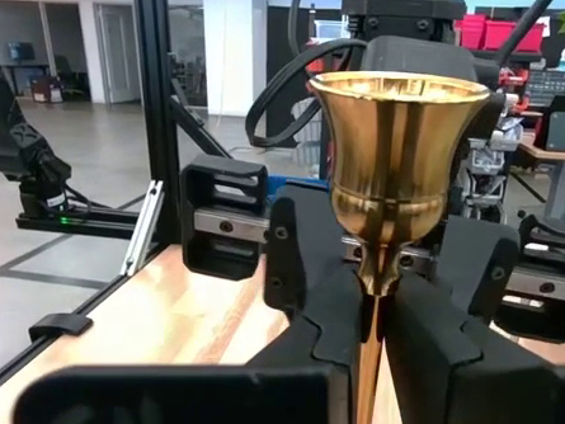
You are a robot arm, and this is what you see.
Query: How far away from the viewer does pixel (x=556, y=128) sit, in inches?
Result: about 74.8 in
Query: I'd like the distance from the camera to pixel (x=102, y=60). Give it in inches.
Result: about 201.6 in
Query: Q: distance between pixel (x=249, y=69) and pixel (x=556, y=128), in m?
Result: about 3.665 m
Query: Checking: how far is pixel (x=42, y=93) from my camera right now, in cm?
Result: about 514.3 cm
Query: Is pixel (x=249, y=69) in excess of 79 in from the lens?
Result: yep
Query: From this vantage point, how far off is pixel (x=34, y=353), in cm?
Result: about 45.3 cm
